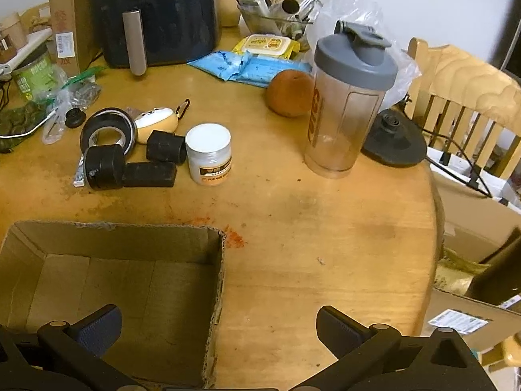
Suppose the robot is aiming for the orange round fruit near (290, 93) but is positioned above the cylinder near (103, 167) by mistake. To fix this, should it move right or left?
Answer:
right
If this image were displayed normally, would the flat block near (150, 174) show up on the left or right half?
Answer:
left
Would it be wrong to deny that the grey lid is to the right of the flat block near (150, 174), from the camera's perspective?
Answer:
yes
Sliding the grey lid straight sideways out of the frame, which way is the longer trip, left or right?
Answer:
left
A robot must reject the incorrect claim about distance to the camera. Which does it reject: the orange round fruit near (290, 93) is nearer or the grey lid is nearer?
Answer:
the orange round fruit is nearer
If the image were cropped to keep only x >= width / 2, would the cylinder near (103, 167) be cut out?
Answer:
yes
